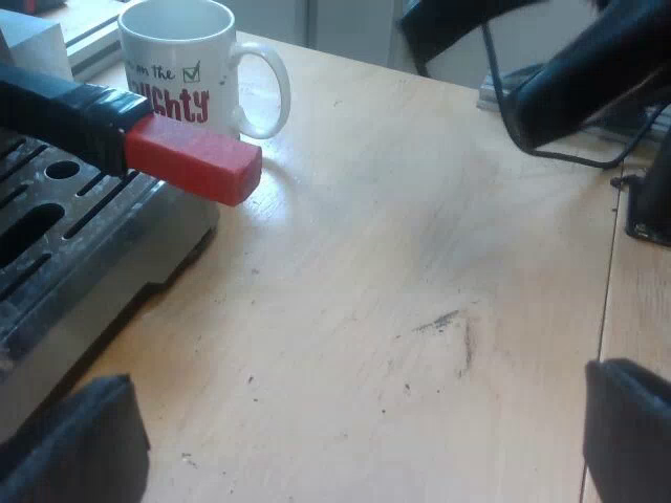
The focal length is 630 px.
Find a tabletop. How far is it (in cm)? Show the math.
Pixel: (420, 315)
Endpoints: (189, 269), (599, 321)
Size in the image = sqrt((599 - 189)**2 + (321 - 269)**2) = 413 px
Actual size ~ 25.8 cm
Distance from the camera = focal length * actual size / size in the image = 630 * 25.8 / 413 = 39.4 cm
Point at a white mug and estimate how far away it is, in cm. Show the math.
Pixel: (178, 58)
Endpoints: (125, 69), (285, 69)
Size in the image = 285 - 125 = 160 px
Actual size ~ 11.3 cm
Distance from the camera = focal length * actual size / size in the image = 630 * 11.3 / 160 = 44.5 cm
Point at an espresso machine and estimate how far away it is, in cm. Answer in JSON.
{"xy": [73, 262], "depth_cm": 32.2}
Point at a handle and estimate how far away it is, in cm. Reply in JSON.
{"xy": [58, 110], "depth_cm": 24.3}
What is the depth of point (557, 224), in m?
0.467
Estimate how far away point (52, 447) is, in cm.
8.9
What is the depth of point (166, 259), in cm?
37.2
